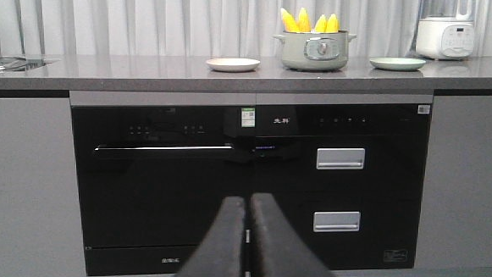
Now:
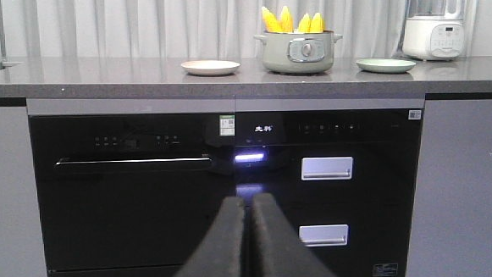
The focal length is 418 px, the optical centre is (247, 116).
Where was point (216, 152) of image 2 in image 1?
[235, 141]
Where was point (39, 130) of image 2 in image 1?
[80, 119]
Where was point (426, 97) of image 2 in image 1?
[434, 93]
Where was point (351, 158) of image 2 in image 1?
[363, 149]
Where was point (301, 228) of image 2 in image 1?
[315, 214]
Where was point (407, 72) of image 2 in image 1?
[418, 70]
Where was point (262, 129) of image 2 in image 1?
[281, 121]
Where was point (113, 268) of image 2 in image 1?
[142, 247]
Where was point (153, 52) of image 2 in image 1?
[179, 50]
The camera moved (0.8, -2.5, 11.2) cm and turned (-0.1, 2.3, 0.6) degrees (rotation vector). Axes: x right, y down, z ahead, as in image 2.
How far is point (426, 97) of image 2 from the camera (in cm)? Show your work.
In image 1: (434, 93)
Lens distortion: small
With the camera's turn undone = (434, 93) rotated by (0.1, -2.3, -0.6) degrees = (414, 91)
Parallax in x = 414 - 426 = -12 px
Pixels from centre = 414 - 247 = 167 px
Depth = (focal length * move right - pixels from centre * move ahead) / parallax = (418 * 0.8 - 167 * 11.2) / (-12) = (334.4 - 1870.4) / (-12) = -1536 / (-12) = 128.0 cm
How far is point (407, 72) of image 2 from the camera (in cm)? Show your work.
In image 1: (418, 70)
Lens distortion: small
With the camera's turn undone = (418, 70) rotated by (0.1, -2.3, -0.6) degrees = (398, 68)
Parallax in x = 398 - 407 = -9 px, too small to triangulate
Estimated depth: about 142.4 cm
